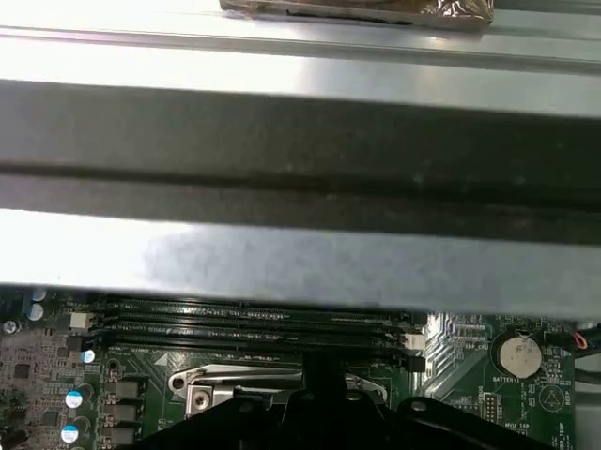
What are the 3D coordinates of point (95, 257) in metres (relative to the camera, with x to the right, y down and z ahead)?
(-0.018, 0.003, 0.033)

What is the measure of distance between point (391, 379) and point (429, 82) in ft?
0.545

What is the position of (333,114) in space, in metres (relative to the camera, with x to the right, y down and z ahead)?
(0.003, -0.010, 0.034)

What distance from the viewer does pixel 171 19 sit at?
21.8 centimetres

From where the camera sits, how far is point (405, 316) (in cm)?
17.0

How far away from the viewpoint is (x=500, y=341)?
0.176 meters

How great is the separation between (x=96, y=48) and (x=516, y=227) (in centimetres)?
25.2

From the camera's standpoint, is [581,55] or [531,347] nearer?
[531,347]

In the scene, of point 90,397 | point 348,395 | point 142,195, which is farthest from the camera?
point 90,397

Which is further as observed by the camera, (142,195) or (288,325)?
(288,325)

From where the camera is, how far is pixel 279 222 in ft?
0.110

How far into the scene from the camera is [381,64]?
21.9 cm

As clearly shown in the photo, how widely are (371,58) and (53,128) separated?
21.7cm

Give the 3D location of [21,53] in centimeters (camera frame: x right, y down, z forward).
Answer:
(-16.1, -10.2, 21.4)

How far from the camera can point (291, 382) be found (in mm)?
174

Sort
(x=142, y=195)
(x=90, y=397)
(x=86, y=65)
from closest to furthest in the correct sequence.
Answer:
(x=142, y=195) → (x=90, y=397) → (x=86, y=65)

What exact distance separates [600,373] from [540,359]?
0.168 feet

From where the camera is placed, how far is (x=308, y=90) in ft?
0.710

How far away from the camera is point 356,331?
177 millimetres

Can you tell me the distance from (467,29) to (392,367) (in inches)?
7.72

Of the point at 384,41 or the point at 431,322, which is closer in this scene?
the point at 431,322

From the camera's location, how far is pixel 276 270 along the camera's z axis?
0.110ft

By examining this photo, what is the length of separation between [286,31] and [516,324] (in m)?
0.203
